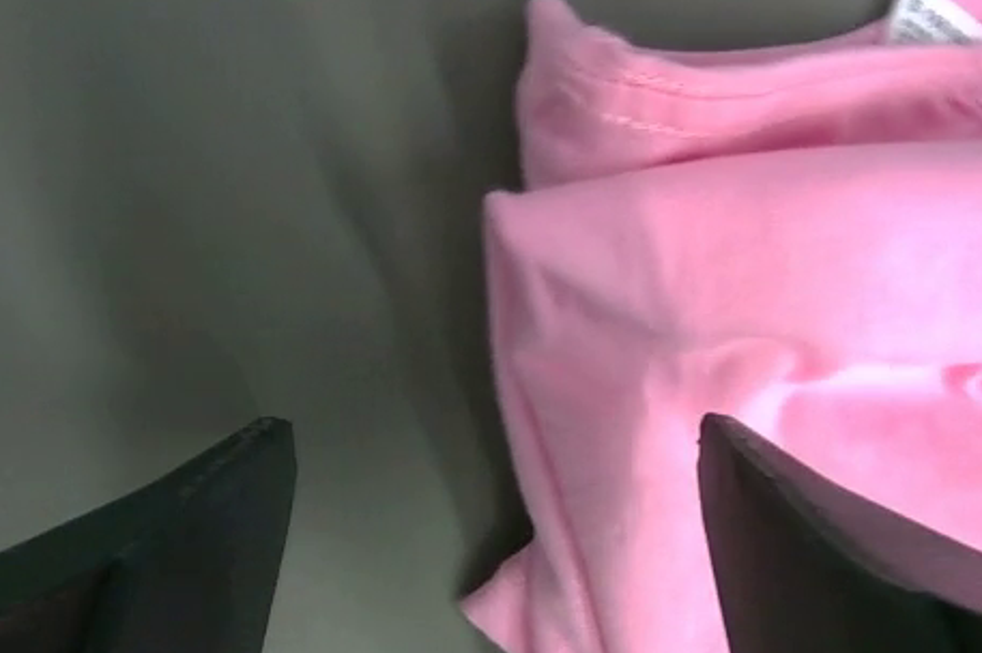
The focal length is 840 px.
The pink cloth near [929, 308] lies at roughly 5.8 inches from the camera.
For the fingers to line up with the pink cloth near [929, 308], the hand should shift 3.0 inches to the right.
